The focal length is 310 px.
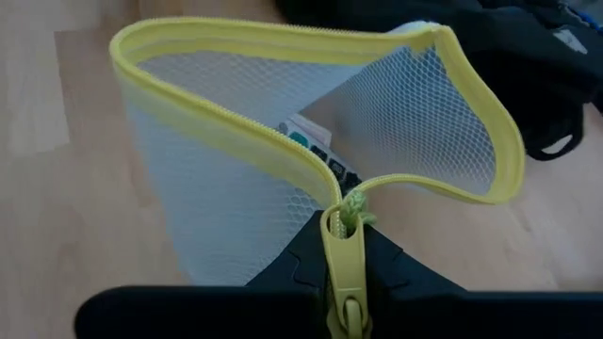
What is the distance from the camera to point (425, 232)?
296 mm

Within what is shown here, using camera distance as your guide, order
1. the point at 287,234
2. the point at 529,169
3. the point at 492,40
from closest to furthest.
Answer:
the point at 287,234
the point at 492,40
the point at 529,169

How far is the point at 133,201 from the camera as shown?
0.854 feet

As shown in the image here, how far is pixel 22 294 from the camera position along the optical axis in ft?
0.727

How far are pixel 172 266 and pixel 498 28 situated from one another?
32.6 cm

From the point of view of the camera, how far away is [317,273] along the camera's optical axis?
6.2cm

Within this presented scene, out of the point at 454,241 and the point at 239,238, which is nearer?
the point at 239,238

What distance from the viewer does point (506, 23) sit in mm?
249

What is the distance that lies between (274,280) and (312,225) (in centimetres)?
3.1

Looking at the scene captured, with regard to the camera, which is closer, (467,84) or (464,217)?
(467,84)

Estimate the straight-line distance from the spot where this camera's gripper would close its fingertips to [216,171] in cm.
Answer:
5.9

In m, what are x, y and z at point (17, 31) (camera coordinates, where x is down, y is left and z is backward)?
(-0.139, 0.284, -0.304)

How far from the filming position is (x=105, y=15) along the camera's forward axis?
32.9 cm

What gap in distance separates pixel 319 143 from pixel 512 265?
0.227 m

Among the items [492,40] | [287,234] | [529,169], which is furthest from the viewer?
[529,169]

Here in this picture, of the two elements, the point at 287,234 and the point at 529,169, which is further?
the point at 529,169

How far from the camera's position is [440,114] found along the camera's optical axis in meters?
0.178

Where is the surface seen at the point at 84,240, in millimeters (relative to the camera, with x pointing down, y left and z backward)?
(56, 174, -242)

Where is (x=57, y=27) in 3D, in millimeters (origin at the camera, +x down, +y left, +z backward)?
(-148, 252, -313)

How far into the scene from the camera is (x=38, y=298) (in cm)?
22.2

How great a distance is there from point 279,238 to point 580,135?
1.074ft

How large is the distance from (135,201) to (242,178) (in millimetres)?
174

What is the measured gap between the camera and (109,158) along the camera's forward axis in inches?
10.68

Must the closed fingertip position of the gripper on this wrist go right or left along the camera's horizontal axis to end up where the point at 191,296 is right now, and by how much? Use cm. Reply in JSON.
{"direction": "left", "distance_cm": 2.3}

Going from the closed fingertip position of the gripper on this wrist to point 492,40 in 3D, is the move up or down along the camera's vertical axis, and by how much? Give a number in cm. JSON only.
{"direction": "up", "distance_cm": 12.4}

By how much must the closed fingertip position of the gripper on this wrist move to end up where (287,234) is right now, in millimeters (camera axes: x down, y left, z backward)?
(9, 17, -27)

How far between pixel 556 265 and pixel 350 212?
0.333 meters
